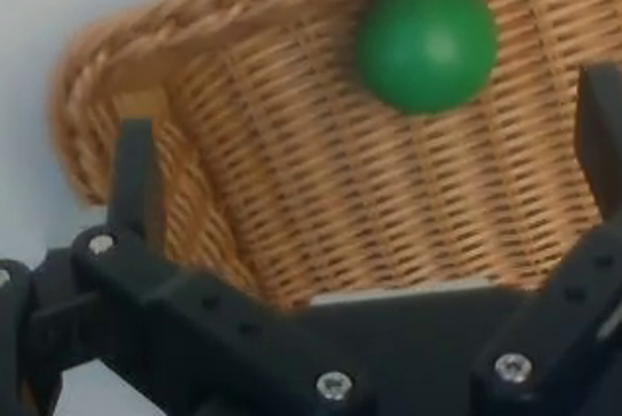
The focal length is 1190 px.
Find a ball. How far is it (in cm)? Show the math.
Pixel: (422, 44)
Opposite edges: (355, 45), (498, 45)
Span in the image = 498 - 355 = 143 px
Actual span ≈ 4.4 cm
Depth = focal length · actual span / span in the image = 1190 · 4.4 / 143 = 36.6 cm
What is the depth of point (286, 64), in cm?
40.6
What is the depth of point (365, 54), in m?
0.37
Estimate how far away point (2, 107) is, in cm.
43.8
